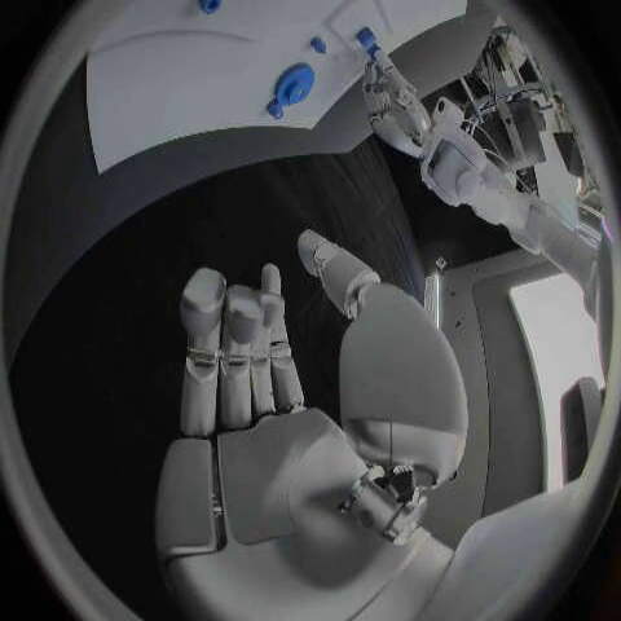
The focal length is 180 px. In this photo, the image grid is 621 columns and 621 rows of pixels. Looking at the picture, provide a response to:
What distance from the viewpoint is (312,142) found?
40.3cm

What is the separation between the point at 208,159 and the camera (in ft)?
0.693

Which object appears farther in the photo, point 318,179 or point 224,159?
point 318,179

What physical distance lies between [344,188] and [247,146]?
114.4 cm

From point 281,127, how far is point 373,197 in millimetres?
1630

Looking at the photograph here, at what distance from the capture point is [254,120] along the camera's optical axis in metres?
0.197

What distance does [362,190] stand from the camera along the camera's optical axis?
4.603 ft

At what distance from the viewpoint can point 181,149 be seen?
152mm

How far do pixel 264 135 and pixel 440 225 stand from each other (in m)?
3.204

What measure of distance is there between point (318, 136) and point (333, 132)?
2.40 inches

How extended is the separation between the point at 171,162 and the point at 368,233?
1.461m

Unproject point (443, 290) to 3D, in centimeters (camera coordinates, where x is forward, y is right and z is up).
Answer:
(235.8, 229.1, 25.4)

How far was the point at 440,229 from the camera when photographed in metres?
2.296

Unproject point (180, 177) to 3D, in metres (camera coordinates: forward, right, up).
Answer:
(0.195, -0.192, 0.161)

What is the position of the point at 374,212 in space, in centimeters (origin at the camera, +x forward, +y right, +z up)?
(152.6, 67.4, 76.0)

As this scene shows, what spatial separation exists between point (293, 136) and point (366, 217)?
126.6 cm

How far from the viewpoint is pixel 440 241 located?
239.5 cm

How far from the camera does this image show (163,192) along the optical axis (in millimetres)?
189

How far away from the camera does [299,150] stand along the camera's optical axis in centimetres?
40.4
